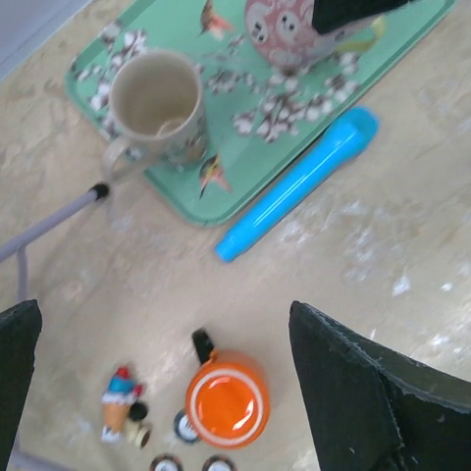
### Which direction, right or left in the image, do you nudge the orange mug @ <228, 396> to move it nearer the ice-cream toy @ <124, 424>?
left

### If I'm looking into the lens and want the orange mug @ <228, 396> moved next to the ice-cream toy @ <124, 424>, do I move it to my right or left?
right

